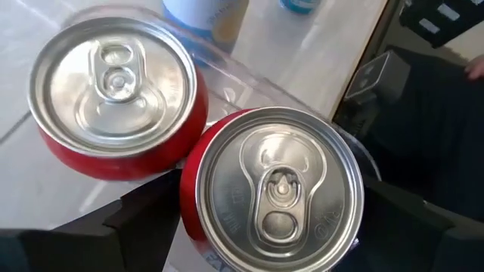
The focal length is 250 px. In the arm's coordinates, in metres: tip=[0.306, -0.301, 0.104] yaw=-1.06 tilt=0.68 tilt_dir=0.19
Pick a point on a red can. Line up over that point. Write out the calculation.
Red can: at (277, 188)
Where the gripper would land: (266, 180)
Gap right in the image ≈ -0.007 m (as if seen from straight overhead; perspective puts the point's pixel right of the landing spot)
Gap up in the image ≈ -0.006 m
Image right, in the arm's axes = (cos(yaw), sin(yaw)) = (cos(-1.06), sin(-1.06)) = (0.489, -0.872)
Image up, in the arm's axes = (-sin(yaw), cos(yaw)) = (0.872, 0.489)
Move = gap right × image right + gap up × image up = -0.007 × (0.489, -0.872) + (-0.006) × (0.872, 0.489) = (-0.009, 0.003) m
New position = tip + move = (0.306, -0.301) + (-0.009, 0.003) = (0.297, -0.298) m
Distance to move = √((-0.009)² + 0.003²) = 0.009 m
Lined up before the move (within 0.02 m)? 0.009 < 0.02, so yes
